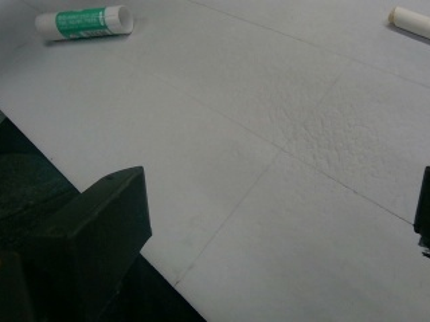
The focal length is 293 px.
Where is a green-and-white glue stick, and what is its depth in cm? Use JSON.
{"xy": [84, 22], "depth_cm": 28.1}
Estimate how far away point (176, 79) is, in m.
0.250
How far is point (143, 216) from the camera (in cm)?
9.2
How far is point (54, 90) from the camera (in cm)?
27.7
